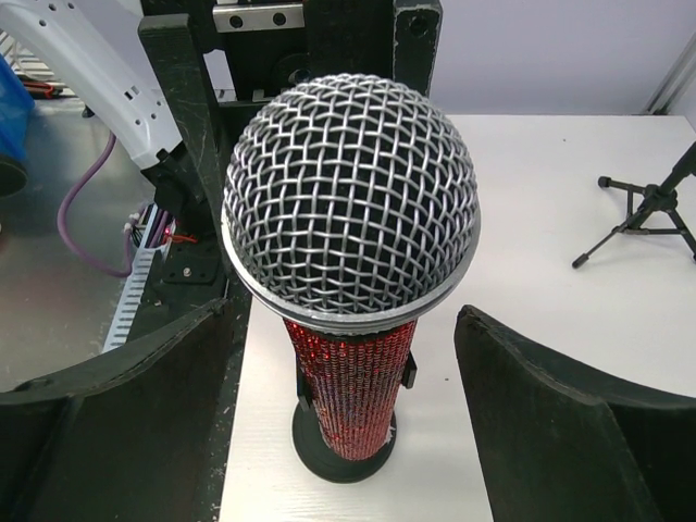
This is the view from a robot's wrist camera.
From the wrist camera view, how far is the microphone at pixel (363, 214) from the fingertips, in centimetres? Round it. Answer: Approximately 8cm
